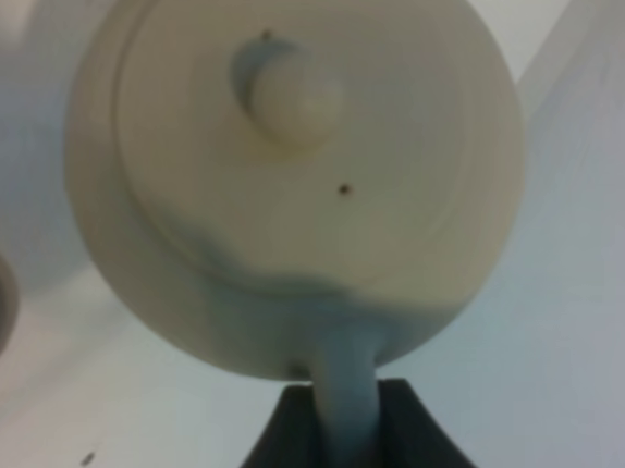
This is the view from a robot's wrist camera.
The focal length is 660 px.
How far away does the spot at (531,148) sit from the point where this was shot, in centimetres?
About 45.0 cm.
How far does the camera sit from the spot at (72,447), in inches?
About 11.5 in.
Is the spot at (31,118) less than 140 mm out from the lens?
No.
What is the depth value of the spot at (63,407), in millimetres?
About 273 mm.
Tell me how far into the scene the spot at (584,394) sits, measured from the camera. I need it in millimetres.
About 446 mm.
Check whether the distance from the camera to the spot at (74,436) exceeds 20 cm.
Yes.
